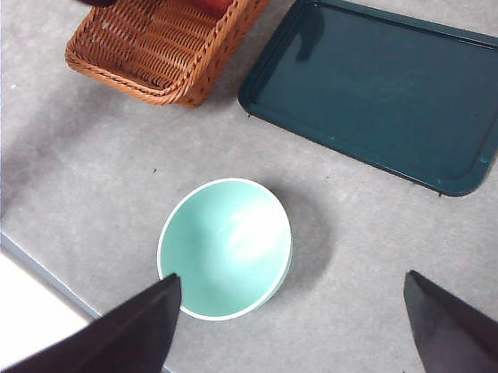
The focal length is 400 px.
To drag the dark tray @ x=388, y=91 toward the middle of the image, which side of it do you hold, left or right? Left.
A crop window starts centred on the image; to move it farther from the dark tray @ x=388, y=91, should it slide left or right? Left.
